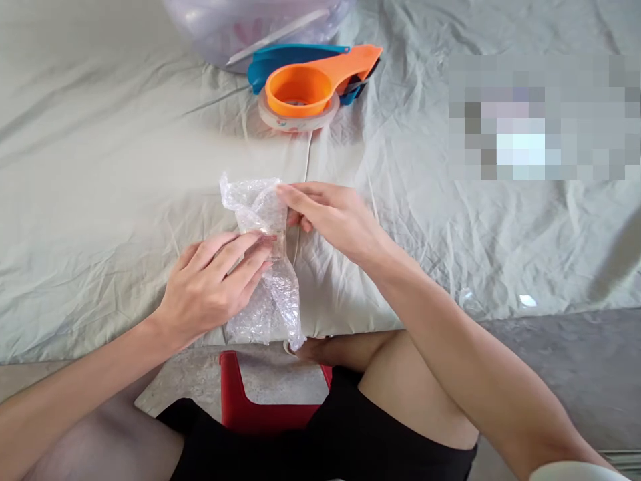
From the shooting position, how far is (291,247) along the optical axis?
275 mm

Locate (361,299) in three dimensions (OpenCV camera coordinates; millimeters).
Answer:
(47, 99, 298)

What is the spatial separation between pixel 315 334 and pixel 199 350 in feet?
2.06

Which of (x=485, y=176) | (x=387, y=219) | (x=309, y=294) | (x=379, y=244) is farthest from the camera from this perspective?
(x=485, y=176)

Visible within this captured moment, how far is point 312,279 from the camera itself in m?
0.28

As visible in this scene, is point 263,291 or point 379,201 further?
point 379,201

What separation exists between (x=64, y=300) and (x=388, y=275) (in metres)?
0.36

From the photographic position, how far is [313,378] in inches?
29.59

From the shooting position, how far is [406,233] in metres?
0.33

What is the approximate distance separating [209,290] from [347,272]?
0.625 feet

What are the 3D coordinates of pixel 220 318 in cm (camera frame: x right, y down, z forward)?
(-8.4, 8.9, 16.4)

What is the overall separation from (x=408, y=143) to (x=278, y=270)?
0.30 meters

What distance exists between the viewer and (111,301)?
0.19 metres

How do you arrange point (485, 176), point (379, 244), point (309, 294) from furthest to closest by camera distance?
point (485, 176) > point (309, 294) > point (379, 244)

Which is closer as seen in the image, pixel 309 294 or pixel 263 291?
pixel 263 291

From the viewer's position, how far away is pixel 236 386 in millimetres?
507

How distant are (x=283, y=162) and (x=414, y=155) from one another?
0.18 meters

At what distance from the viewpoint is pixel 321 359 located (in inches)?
21.23

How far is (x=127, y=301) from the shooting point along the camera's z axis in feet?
0.64

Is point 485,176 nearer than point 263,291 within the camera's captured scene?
No

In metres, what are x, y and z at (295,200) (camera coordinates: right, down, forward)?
(-0.024, -0.050, 0.203)

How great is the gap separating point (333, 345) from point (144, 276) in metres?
0.46

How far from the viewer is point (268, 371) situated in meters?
0.69
